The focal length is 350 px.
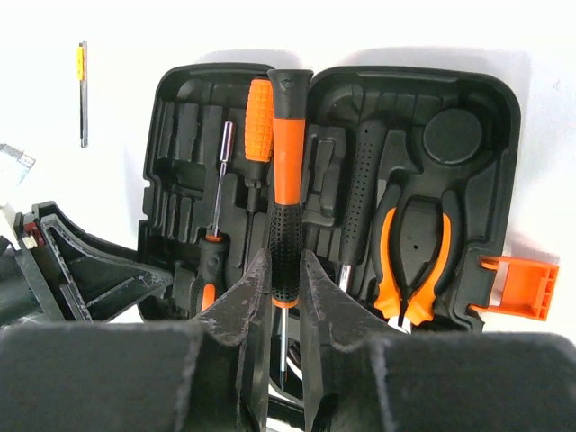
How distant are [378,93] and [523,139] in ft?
0.322

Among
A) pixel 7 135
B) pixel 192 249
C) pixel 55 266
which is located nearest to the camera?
pixel 55 266

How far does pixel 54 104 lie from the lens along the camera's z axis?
1.468 ft

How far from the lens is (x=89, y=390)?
0.031m

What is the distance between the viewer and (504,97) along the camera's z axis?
19.7 centimetres

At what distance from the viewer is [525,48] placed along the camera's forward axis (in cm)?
21.9

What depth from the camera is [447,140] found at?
8.80 inches

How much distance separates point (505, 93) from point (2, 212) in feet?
1.107

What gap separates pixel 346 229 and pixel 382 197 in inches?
1.33

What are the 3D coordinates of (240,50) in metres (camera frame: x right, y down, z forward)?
(-0.045, -0.148, 0.314)

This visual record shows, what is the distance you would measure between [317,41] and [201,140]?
0.424 ft

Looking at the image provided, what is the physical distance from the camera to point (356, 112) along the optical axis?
0.259 meters

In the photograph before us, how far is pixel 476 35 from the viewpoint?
0.230 m

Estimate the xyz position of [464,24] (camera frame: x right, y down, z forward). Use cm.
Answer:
(11.6, -12.8, 23.3)

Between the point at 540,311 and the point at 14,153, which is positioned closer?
the point at 540,311

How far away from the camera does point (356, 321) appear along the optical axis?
7.5 centimetres

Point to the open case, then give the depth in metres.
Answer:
[504,99], 0.198 metres

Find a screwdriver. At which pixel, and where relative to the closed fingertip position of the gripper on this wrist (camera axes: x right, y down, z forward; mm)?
(289, 153), offset (1, -40, -20)
